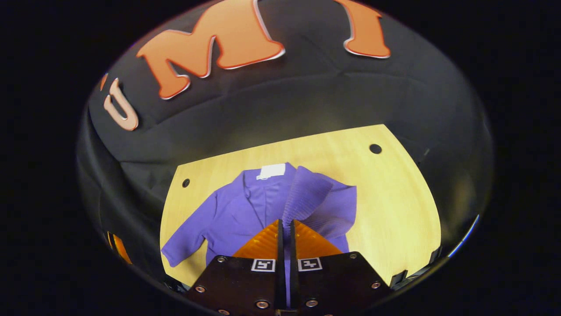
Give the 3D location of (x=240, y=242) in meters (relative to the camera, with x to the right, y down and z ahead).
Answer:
(-0.113, 0.250, 0.317)

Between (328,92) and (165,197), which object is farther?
(165,197)

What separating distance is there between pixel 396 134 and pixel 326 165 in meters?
0.48

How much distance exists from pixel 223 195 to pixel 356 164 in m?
0.49

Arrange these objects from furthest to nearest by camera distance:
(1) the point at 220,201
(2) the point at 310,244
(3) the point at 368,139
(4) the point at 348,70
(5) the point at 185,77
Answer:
(3) the point at 368,139, (1) the point at 220,201, (4) the point at 348,70, (5) the point at 185,77, (2) the point at 310,244

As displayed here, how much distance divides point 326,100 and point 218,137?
414 mm

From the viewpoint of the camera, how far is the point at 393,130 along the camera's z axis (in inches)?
20.57

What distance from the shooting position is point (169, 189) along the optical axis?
1.819ft

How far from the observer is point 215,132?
1.526ft

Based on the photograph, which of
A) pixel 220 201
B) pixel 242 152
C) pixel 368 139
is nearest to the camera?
pixel 220 201

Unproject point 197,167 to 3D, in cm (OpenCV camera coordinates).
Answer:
(-41.8, 3.4, 61.0)

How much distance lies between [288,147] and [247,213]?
0.33m

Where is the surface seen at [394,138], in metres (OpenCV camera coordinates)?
(0.508, -0.120, 0.475)

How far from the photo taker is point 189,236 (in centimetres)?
36.1

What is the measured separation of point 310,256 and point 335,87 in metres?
0.43

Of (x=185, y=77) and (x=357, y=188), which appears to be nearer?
(x=185, y=77)

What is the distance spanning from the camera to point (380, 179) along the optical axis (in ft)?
1.25

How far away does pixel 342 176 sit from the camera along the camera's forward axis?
0.43 m

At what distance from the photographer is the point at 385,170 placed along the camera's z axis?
1.297 ft

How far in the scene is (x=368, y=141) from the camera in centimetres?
49.9

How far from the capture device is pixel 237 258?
2.57 inches

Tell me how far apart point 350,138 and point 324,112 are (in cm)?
18.7

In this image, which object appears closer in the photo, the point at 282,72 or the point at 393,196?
the point at 282,72
